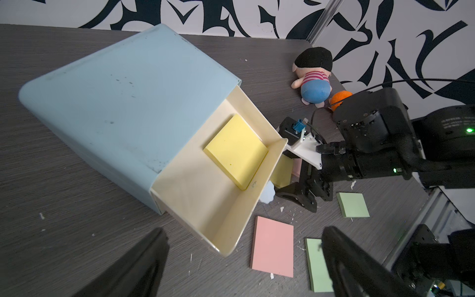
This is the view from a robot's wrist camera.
Relative to where the hand is now, is the top drawer @ (256, 185) left or right? It's right for the top drawer @ (256, 185).
How much further along its pointing direction must the tool tip go to reach the level of the top drawer @ (256, 185) in cm? Around 10.6 cm to go.
